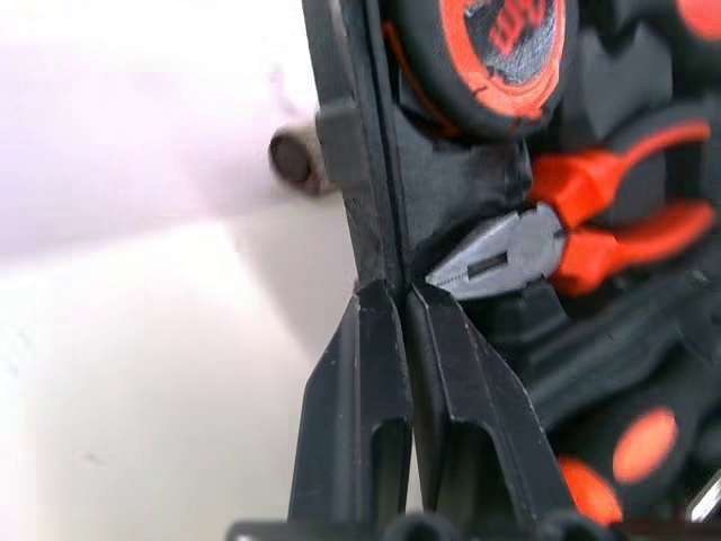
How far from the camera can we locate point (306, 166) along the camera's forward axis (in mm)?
262

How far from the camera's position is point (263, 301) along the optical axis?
19.5 cm

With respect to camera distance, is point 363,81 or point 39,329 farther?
point 39,329

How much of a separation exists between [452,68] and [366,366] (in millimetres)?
67

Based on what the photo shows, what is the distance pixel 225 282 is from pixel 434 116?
0.132 meters

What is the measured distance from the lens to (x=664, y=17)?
129mm

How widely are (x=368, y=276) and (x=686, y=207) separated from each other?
133 mm

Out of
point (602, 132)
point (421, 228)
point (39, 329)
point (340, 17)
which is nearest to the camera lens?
point (340, 17)

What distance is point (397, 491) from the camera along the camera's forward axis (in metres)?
0.063

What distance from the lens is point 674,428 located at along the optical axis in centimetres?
13.4

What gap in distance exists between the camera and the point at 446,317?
0.259 ft

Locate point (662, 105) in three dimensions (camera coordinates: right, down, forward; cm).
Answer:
(9.8, -5.4, 14.3)

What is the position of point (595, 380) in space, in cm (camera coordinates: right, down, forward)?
(6.9, 3.2, 13.1)

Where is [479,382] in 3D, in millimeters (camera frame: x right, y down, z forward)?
(18, 16, 66)

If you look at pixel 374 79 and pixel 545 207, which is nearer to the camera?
pixel 374 79

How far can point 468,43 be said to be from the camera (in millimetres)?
96

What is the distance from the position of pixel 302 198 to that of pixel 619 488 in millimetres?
211

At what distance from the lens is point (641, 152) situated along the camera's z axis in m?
0.137

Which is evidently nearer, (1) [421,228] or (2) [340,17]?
(2) [340,17]

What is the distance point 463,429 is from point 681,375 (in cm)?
12.3

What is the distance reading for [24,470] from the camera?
13.0 cm

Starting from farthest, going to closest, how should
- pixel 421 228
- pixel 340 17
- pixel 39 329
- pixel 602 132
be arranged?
1. pixel 39 329
2. pixel 602 132
3. pixel 421 228
4. pixel 340 17
